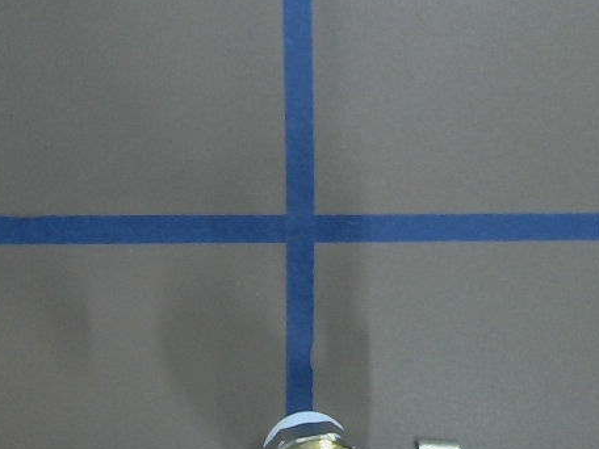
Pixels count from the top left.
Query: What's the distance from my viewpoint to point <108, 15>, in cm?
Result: about 22.4 centimetres
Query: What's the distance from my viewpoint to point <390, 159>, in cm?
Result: about 22.4 centimetres
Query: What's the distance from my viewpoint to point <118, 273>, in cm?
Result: about 22.9 centimetres
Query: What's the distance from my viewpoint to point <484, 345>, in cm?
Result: about 22.7 centimetres
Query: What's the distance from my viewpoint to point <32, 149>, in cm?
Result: about 22.8 centimetres
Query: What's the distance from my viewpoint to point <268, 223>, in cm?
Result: about 22.6 centimetres
